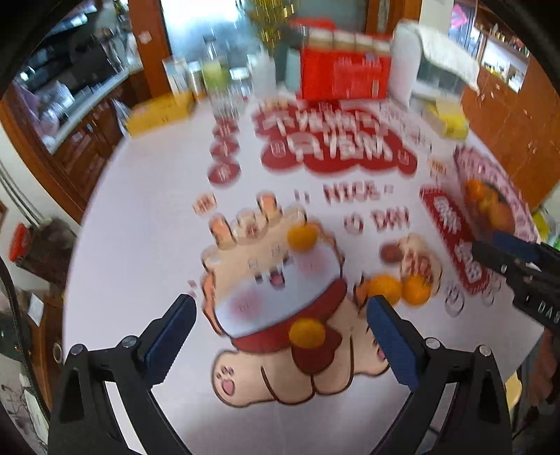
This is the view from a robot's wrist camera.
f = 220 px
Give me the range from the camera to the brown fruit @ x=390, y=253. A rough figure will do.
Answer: ~23 centimetres.
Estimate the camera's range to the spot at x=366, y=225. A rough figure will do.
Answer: ~28 centimetres.
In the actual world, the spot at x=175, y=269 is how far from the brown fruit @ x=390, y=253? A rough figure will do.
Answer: ~26 centimetres.
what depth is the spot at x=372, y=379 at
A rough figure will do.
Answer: ~18 centimetres.
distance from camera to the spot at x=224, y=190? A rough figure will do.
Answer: ~31 centimetres.
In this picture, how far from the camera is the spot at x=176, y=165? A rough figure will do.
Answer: ~35 centimetres.
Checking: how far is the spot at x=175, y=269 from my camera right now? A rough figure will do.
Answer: ~25 centimetres.
